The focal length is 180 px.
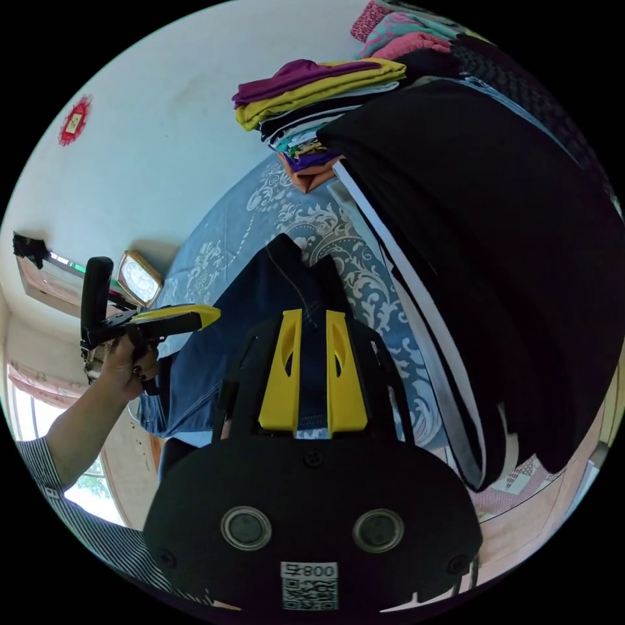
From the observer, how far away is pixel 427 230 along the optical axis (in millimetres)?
108

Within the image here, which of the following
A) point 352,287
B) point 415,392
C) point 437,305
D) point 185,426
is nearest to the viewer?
point 437,305

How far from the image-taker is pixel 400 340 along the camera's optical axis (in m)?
0.23

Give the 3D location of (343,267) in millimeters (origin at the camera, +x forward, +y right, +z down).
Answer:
(302, 46, -85)

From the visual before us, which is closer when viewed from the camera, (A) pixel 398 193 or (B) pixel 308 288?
(A) pixel 398 193

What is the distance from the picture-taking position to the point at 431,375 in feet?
0.46

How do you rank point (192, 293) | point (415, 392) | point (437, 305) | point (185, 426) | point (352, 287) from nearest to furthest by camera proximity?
point (437, 305), point (415, 392), point (352, 287), point (185, 426), point (192, 293)

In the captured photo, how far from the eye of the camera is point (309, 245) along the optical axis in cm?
36.1

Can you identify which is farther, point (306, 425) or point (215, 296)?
point (215, 296)

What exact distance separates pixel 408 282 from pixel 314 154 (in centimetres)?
41.3

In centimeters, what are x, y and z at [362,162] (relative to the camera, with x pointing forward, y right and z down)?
(14.4, 4.7, -16.0)

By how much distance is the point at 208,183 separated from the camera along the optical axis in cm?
76.0

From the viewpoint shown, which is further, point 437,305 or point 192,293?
point 192,293

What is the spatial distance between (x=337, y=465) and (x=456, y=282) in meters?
0.12

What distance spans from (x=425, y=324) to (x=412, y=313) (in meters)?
0.02

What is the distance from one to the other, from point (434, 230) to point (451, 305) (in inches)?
2.07

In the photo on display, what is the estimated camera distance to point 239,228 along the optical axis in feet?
1.90

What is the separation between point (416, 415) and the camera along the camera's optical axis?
18.5 cm

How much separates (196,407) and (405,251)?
22.99 inches

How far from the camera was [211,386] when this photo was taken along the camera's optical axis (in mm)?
405

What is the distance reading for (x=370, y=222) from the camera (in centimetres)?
16.9

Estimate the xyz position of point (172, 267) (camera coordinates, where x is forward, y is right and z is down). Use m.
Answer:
(1.037, -1.033, -0.358)

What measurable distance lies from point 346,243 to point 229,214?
0.66 meters
